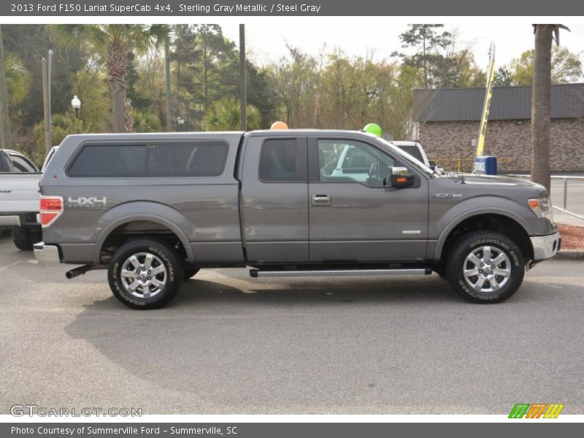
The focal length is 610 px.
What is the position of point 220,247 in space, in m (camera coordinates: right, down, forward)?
(-0.82, 0.33, 7.00)

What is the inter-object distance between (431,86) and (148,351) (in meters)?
52.9

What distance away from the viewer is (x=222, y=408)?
13.8 ft

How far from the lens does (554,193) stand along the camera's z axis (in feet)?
71.6

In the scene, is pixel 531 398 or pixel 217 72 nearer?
pixel 531 398

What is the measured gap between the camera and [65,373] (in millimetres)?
4949

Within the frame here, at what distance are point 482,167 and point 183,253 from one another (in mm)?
9919

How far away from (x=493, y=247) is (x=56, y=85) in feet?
148

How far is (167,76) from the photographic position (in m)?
51.4

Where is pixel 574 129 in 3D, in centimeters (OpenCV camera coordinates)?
(1730, -548, 3744)

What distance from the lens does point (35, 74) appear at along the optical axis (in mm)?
44969

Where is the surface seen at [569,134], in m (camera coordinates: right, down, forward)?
(17.10, -5.20, 37.69)

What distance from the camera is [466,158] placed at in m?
37.5

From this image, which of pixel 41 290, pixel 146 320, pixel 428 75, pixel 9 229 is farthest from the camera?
pixel 428 75

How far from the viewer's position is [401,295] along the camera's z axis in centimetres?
758

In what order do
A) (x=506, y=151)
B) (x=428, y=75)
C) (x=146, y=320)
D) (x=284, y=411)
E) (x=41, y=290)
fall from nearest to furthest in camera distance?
(x=284, y=411) → (x=146, y=320) → (x=41, y=290) → (x=506, y=151) → (x=428, y=75)

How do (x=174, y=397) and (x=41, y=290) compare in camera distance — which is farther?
(x=41, y=290)

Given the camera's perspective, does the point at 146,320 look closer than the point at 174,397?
No

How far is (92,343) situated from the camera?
19.0ft

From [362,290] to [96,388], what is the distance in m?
4.04

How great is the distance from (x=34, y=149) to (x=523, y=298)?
36130mm

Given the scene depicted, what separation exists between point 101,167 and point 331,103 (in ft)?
89.4

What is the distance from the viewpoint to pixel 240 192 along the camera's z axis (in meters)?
6.94
